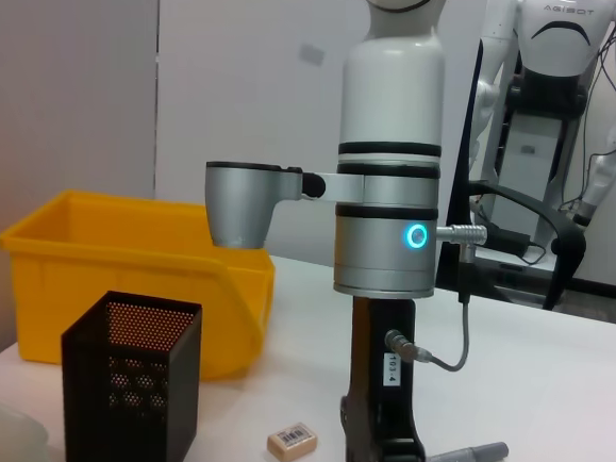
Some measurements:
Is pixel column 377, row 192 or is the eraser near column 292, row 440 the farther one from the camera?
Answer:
My answer is the eraser near column 292, row 440.
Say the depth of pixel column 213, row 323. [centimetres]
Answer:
About 53.8cm.
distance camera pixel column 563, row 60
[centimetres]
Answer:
It's roughly 214.4cm from the lens.
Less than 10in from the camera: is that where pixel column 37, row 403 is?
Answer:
no
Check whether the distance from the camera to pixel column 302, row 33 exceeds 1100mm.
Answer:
no
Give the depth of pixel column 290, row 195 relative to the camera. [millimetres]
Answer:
Maybe 356mm.
